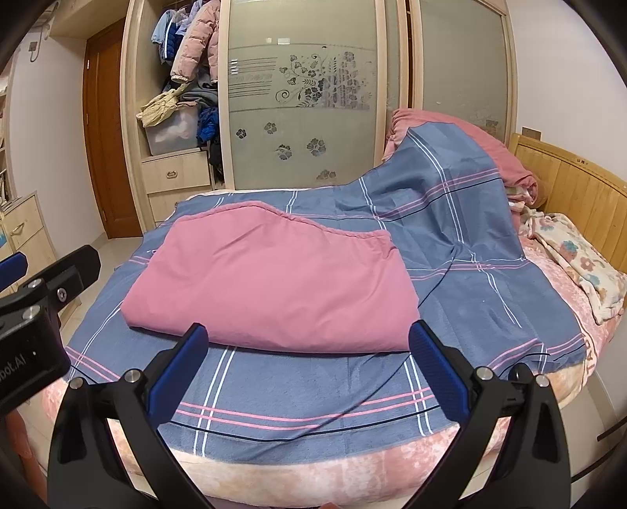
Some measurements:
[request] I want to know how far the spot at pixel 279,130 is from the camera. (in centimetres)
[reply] 103.2 centimetres
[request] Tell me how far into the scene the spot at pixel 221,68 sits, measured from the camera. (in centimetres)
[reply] 81.3 centimetres
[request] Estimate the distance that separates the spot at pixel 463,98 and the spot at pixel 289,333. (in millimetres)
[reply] 1487 millimetres
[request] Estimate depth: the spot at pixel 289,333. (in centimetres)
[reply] 33.1 centimetres
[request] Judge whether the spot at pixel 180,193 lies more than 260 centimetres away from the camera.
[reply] No
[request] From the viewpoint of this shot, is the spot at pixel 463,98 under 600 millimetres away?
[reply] No
